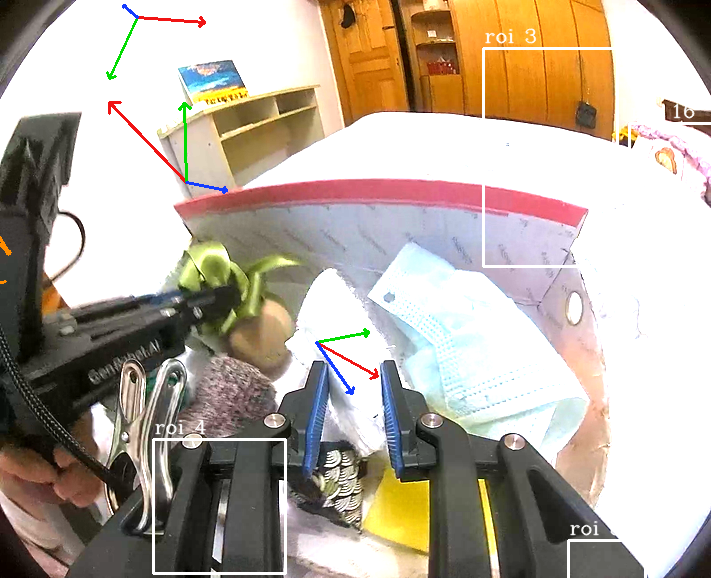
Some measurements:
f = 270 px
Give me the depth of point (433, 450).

around 6.7 cm

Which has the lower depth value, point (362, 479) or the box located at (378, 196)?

point (362, 479)

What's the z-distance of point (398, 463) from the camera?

around 6.5 cm

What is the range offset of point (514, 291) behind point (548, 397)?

around 8.9 cm

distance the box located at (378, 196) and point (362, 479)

around 14.1 cm

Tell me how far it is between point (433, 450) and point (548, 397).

around 4.3 cm

